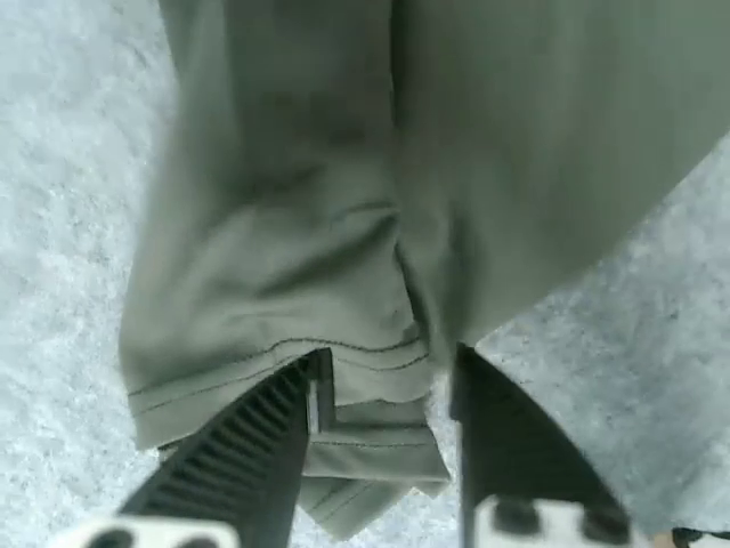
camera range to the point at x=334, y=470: 20.7 centimetres
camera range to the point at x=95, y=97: 18.0 centimetres
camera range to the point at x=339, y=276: 18.0 centimetres
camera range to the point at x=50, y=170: 18.9 centimetres
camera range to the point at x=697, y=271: 19.5 centimetres
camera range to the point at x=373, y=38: 16.1 centimetres
